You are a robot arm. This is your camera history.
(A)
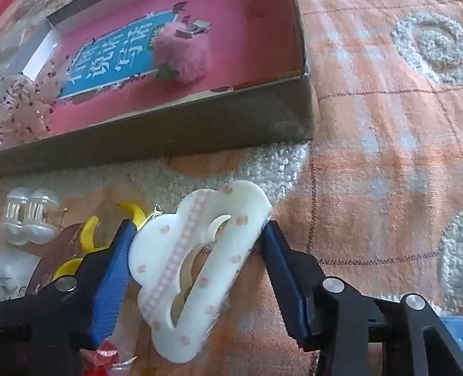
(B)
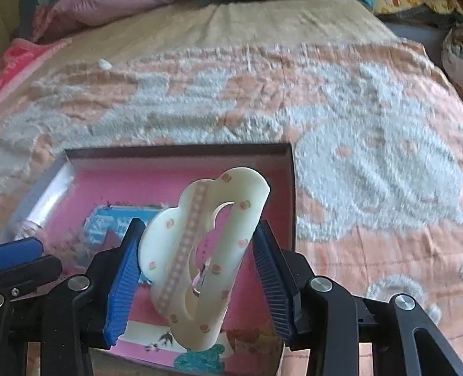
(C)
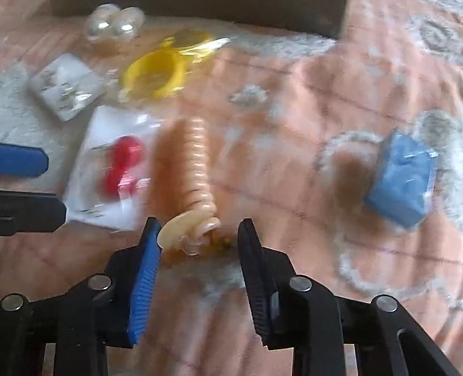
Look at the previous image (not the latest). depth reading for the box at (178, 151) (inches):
13.0
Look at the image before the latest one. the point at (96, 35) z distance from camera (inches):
38.0
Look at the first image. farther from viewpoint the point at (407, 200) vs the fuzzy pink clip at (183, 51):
fuzzy pink clip at (183, 51)
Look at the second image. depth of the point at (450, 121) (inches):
13.1
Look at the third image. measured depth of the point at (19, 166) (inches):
5.7
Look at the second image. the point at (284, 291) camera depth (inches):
3.2
